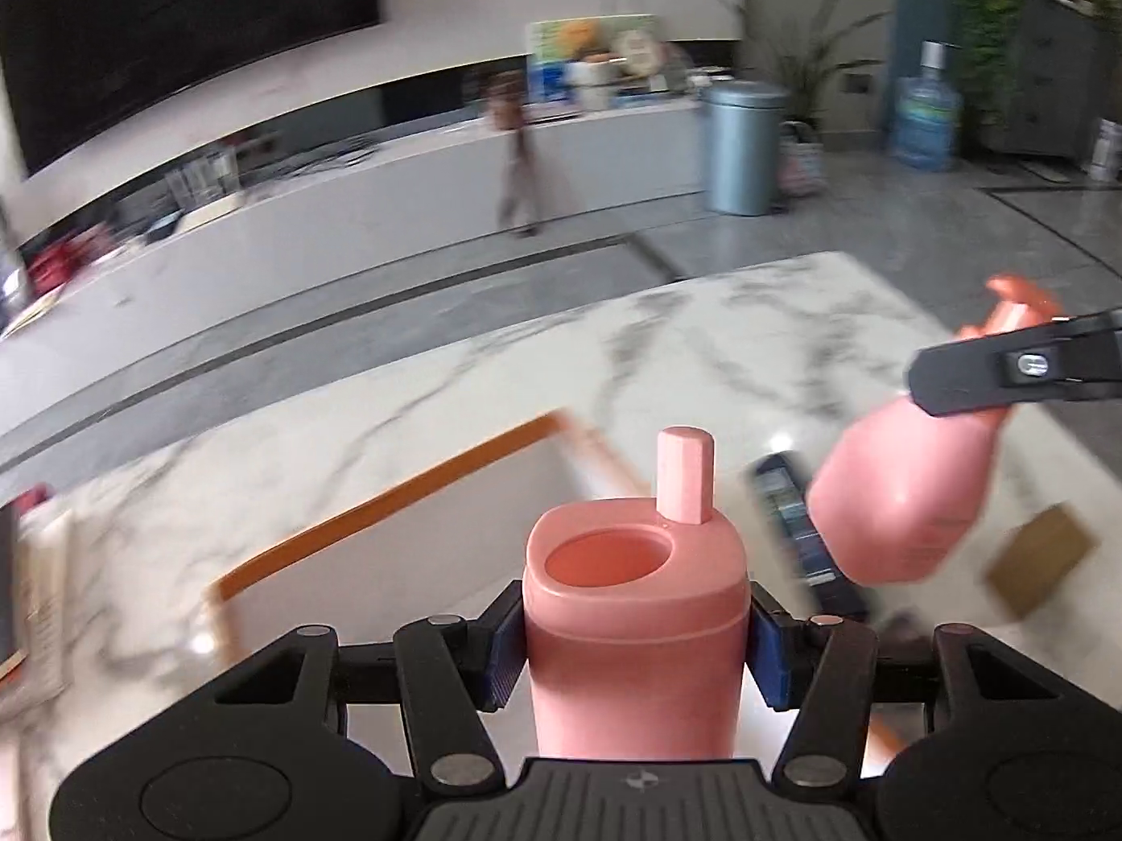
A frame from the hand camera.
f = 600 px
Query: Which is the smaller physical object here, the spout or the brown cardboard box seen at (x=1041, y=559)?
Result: The spout.
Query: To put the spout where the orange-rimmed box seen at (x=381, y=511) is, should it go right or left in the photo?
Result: Left.
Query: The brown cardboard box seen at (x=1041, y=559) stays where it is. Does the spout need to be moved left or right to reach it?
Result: Right.
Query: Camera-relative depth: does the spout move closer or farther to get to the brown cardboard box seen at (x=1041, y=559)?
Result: Farther.
